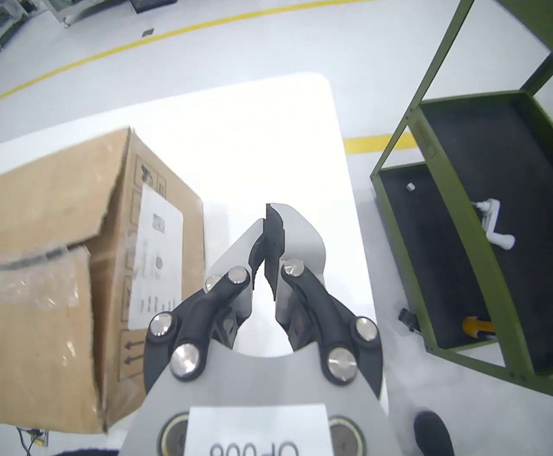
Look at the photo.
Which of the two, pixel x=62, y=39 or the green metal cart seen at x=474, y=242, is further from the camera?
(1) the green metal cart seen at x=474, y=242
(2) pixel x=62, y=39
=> 2
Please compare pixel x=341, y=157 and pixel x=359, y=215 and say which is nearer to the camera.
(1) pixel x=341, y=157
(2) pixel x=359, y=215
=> 1
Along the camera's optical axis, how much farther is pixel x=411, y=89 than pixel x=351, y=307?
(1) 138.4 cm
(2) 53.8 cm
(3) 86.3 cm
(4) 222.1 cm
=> 3
